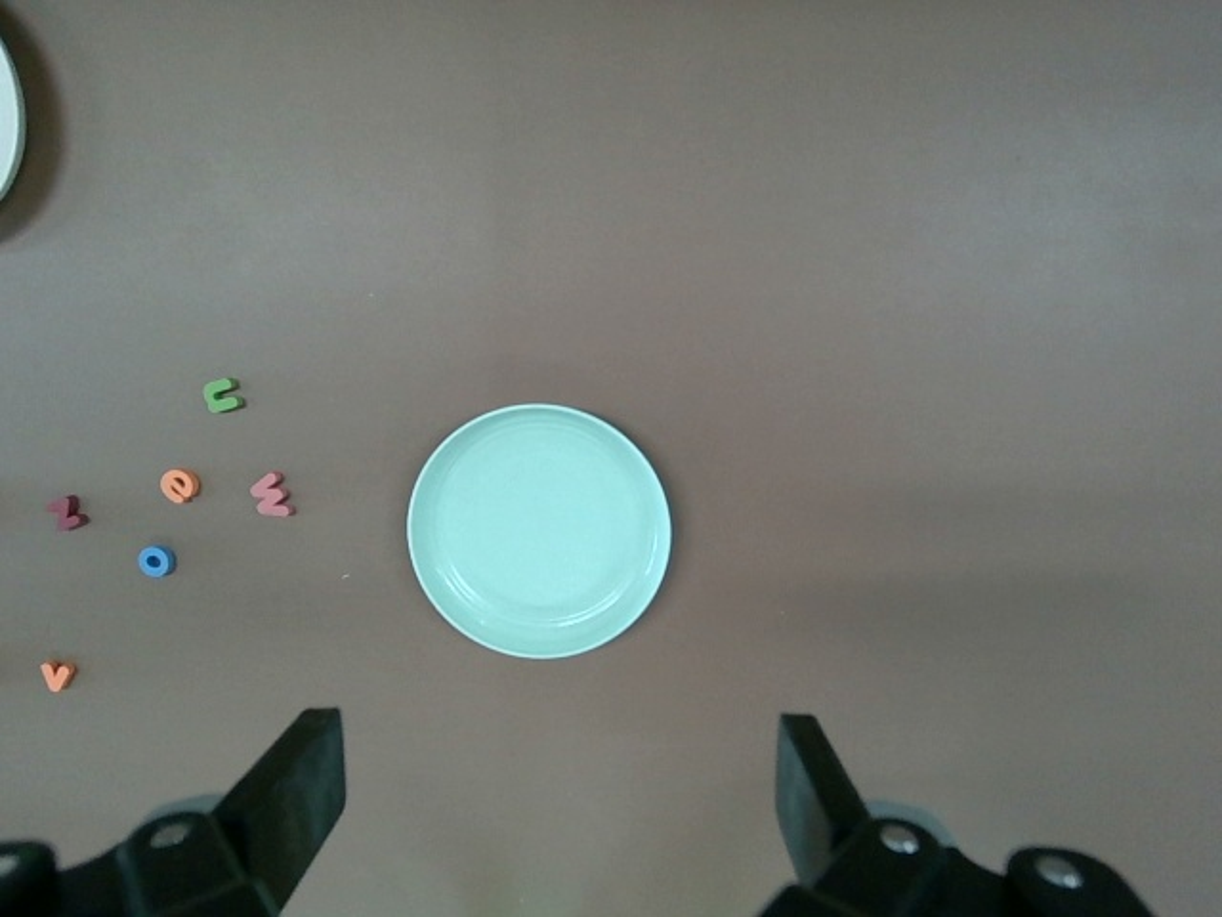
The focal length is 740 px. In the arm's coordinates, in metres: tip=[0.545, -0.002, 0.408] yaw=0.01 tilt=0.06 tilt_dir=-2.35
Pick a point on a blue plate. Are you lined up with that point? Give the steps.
Blue plate: at (537, 511)
Spot straight below the gripper: (617, 458)
Offset right in the picture ≈ -0.063 m
Offset up in the picture ≈ -0.042 m
Picture right, in the arm's axes = (cos(yaw), sin(yaw)) = (cos(0.01), sin(0.01)) = (1.000, 0.010)
Picture up, in the arm's axes = (-sin(yaw), cos(yaw)) = (-0.010, 1.000)
Move = offset right · picture right + offset up · picture up = -0.063 · (1.000, 0.010) + (-0.042) · (-0.010, 1.000) = (-0.063, -0.043) m
Goal = tip + move = (0.545, -0.002) + (-0.063, -0.043) = (0.482, -0.045) m
Distance to move = √((-0.063)² + (-0.043)²) = 0.076 m
Lined up (within 0.02 m)? 0.076 ≥ 0.02, so no
